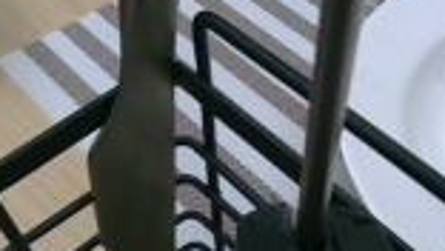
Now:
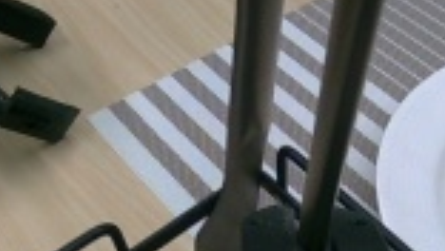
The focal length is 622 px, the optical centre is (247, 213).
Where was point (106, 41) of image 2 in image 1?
out of view
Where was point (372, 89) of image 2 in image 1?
hidden
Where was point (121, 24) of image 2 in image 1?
out of view
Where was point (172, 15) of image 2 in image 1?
out of view
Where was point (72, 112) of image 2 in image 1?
out of view
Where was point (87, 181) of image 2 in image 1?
out of view
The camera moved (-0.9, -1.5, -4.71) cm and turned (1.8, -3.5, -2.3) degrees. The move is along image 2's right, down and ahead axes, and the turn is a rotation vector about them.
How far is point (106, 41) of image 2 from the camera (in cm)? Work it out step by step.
Same point in image 1: out of view, so can't triangulate
Depth ≈ 41.3 cm
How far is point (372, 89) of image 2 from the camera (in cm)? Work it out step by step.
Same point in image 1: hidden, so can't triangulate
Depth ≈ 37.5 cm
